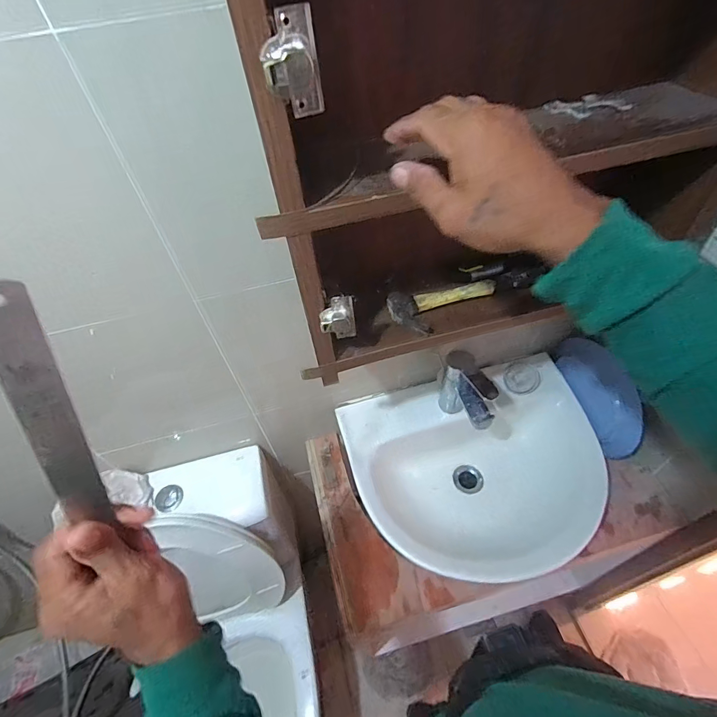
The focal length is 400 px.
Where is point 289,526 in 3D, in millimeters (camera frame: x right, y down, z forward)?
(-182, 440, 1047)

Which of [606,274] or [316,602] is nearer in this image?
[606,274]

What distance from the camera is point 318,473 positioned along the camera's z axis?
84.2cm

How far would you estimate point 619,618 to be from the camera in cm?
112.7

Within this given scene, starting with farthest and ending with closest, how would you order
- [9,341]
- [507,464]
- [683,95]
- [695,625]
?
[695,625] → [507,464] → [683,95] → [9,341]

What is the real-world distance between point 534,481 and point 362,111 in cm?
70.7

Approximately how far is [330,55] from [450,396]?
1.846 feet

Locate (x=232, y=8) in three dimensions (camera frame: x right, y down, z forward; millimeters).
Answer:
(-76, -213, 242)

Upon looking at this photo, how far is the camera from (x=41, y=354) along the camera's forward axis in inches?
8.99

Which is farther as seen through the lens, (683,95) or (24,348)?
(683,95)

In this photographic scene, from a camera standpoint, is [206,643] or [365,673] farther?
[365,673]

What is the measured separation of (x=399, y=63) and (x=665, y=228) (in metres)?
0.39

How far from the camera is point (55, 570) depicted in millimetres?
269

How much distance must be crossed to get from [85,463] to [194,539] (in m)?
0.51

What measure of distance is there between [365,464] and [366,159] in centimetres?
52.9

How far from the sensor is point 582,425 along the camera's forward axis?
0.76 metres

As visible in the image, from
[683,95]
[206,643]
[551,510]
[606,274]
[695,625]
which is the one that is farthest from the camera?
[695,625]

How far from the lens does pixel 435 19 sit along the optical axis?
1.255 ft

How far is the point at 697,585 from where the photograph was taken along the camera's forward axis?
100.9cm

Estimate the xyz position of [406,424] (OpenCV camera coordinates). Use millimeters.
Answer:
(101, 138, 830)

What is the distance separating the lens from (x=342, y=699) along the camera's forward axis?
1096 millimetres

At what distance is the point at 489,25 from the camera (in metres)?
0.40

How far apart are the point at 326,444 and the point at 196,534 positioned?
0.995 feet
